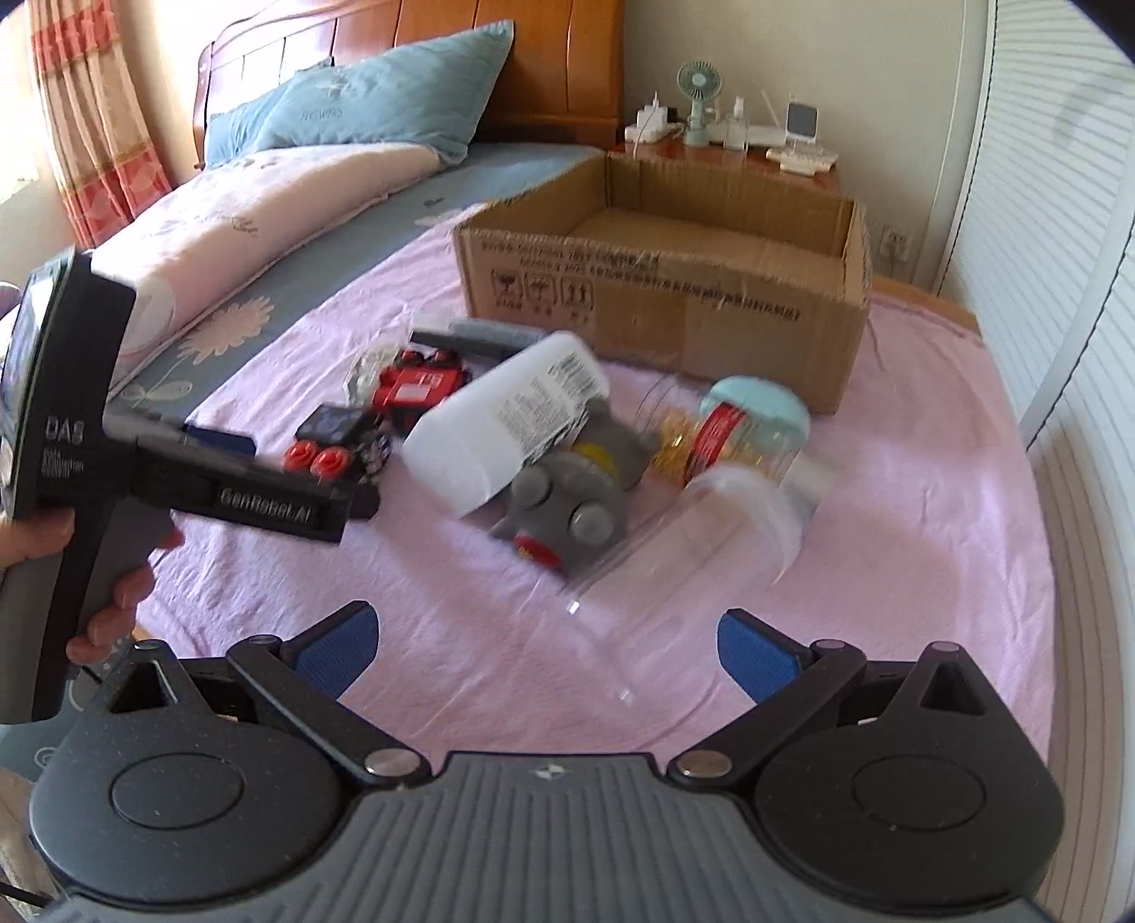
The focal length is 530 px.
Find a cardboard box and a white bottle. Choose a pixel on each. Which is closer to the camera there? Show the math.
Cardboard box: pixel (699, 270), depth ≈ 25.1 cm
White bottle: pixel (467, 450), depth ≈ 20.3 cm
Depths: 20.3 < 25.1
Answer: white bottle
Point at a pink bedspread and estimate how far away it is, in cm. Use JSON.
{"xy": [928, 543], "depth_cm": 21.7}
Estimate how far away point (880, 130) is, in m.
0.845
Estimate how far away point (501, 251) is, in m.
0.298
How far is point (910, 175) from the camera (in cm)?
88.2
